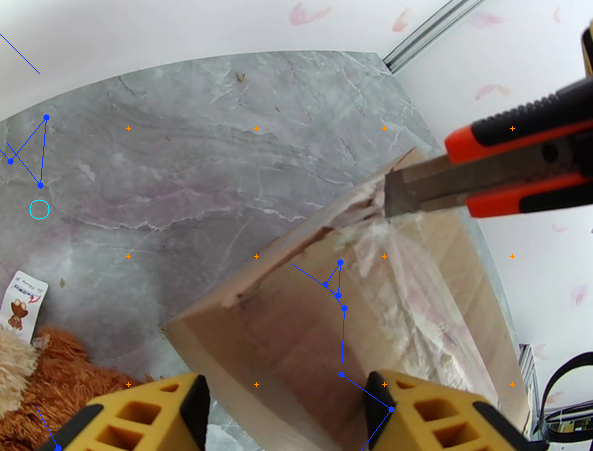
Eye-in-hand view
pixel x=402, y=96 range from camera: 0.501 m
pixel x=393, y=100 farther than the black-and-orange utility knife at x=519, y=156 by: 0.408 m
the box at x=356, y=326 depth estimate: 0.097 m
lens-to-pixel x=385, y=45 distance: 0.494 m
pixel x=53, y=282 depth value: 0.176 m
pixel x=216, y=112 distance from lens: 0.290 m
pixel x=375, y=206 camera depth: 0.117 m
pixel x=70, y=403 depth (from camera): 0.100 m
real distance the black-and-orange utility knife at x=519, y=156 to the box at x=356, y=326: 0.073 m
